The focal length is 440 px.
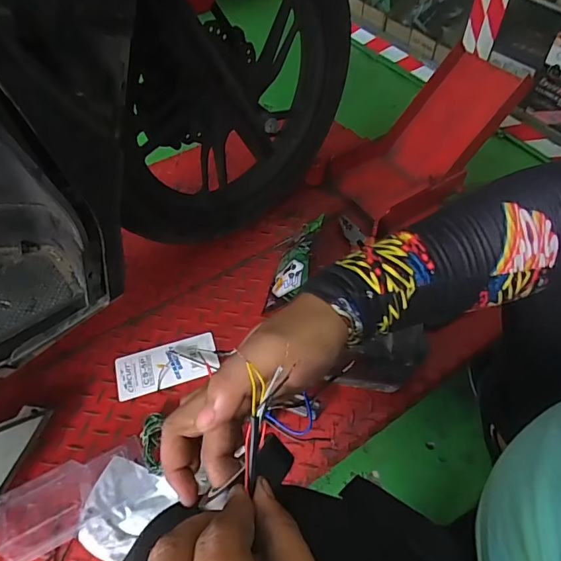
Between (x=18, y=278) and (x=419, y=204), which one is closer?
(x=18, y=278)

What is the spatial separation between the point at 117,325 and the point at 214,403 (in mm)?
523

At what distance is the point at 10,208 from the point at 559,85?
121.2 cm

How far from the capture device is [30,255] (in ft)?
1.518

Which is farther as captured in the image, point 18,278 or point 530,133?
point 530,133

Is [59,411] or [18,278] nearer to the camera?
[18,278]

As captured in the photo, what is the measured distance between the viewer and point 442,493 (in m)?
0.712

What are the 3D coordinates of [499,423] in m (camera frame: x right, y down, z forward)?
(0.355, 0.231, 0.712)

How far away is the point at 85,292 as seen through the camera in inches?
17.08

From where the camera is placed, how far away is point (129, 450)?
0.598m

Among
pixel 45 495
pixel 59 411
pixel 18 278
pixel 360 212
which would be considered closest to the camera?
pixel 18 278

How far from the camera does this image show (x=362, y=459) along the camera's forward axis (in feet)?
2.377

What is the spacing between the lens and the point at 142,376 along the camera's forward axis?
2.179 ft

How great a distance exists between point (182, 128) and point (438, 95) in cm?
52.8

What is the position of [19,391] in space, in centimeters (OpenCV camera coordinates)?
(-37.2, 15.8, 64.5)

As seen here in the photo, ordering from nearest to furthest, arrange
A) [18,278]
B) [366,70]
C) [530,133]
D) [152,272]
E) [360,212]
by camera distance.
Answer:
[18,278] < [152,272] < [360,212] < [530,133] < [366,70]

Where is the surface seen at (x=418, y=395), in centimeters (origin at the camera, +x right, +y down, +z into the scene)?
(20.3, 16.9, 64.7)

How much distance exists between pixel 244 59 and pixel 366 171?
341mm

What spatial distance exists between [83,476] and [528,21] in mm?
1405

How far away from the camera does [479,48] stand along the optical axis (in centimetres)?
118.1

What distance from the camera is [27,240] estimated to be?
464mm

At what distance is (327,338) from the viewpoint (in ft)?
0.898

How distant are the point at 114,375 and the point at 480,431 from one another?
612 millimetres
